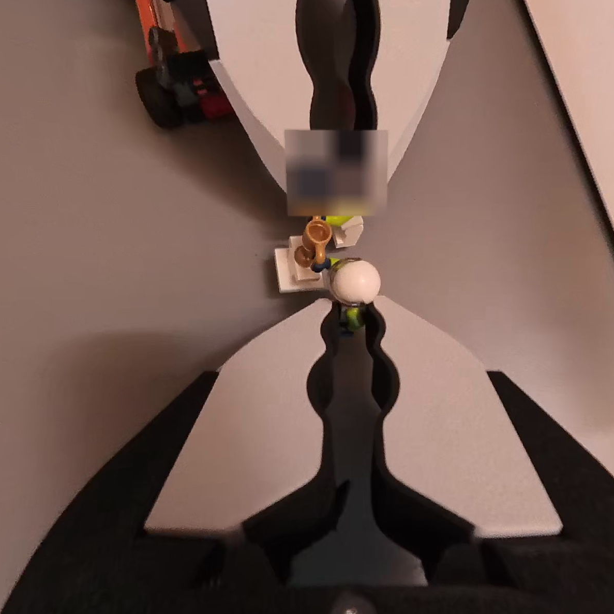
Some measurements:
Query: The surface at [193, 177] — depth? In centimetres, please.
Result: I'd say 18.4 cm.
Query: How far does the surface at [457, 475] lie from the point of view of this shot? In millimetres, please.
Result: Roughly 67 mm.
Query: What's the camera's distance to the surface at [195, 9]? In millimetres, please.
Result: Its depth is about 109 mm.
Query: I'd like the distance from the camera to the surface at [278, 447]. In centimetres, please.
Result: Close to 7.7 cm.
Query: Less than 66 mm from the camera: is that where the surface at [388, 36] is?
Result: no
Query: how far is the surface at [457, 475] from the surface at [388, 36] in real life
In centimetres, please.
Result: Roughly 11.5 cm in a straight line.
